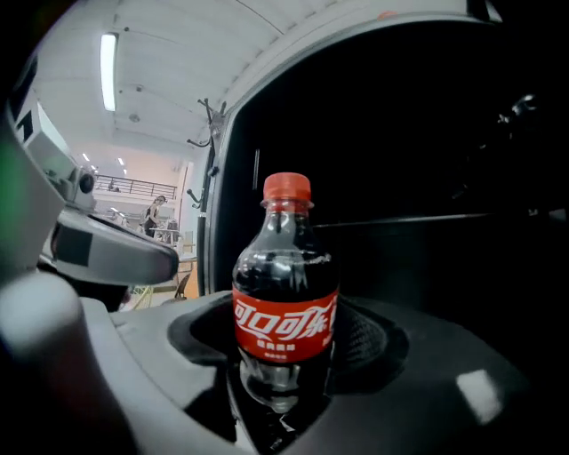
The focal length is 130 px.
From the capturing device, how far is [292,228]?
0.224 feet

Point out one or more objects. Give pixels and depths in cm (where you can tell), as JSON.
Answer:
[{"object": "shelf", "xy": [444, 217]}, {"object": "cola bottle", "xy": [284, 298], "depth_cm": 5.2}]

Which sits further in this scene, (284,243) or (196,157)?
(196,157)

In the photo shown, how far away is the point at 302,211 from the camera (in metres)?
0.074

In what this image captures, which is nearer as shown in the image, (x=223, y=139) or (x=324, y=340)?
(x=324, y=340)

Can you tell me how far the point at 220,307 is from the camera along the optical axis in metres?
0.060

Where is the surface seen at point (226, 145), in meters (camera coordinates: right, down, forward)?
(-0.067, -0.094, 0.132)

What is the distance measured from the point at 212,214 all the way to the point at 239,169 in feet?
0.195

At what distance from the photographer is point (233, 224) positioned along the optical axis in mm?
135

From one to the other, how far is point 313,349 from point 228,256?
11.0cm

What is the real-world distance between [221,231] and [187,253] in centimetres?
172.0

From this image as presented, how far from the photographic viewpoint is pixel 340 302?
0.228ft

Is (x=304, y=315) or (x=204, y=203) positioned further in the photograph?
(x=204, y=203)

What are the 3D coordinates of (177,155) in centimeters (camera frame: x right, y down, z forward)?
(-231.4, -156.2, 222.0)

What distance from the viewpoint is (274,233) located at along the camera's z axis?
0.068 m

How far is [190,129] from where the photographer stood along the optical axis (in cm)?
191.8

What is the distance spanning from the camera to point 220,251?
0.125 meters

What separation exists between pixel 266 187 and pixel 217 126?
2.289 feet
